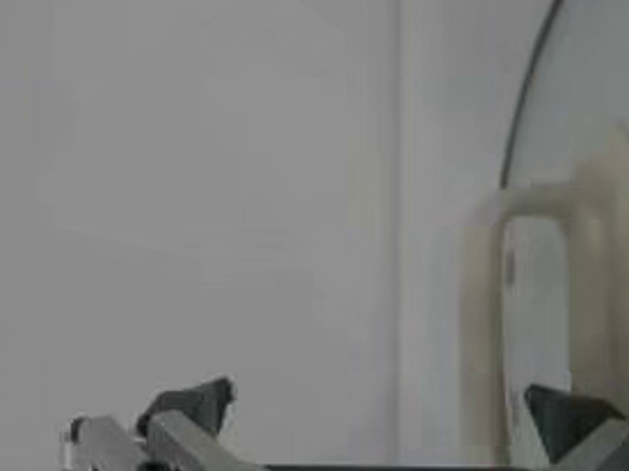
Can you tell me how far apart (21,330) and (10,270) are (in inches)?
1.59

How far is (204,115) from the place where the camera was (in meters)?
0.521

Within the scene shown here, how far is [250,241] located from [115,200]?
95 millimetres

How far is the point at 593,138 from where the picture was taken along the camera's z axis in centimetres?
26.8

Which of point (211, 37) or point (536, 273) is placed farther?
point (211, 37)

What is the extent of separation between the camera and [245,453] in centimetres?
53.5

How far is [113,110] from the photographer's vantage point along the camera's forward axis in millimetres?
513

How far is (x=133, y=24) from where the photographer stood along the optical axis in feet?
1.680

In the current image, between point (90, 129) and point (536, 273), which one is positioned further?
point (90, 129)

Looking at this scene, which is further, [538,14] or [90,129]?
[90,129]

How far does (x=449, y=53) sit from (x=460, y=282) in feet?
0.428

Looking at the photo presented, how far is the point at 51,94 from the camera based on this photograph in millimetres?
508

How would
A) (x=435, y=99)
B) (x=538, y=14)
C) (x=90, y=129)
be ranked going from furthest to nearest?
1. (x=90, y=129)
2. (x=435, y=99)
3. (x=538, y=14)

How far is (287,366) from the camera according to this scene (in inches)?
21.08

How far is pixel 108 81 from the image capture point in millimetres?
512

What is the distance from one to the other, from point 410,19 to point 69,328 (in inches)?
12.09

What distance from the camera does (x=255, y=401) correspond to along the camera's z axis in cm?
53.4

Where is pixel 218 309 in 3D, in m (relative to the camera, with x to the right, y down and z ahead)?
(-0.066, 0.051, 0.528)

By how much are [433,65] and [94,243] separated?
0.254m

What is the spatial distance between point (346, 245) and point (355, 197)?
3.5 centimetres

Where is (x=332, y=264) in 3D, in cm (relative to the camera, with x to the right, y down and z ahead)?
(1.4, 2.0, 53.6)

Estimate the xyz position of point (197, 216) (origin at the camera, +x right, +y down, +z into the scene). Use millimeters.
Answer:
(-80, -14, 523)

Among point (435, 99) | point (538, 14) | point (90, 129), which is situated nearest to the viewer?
point (538, 14)
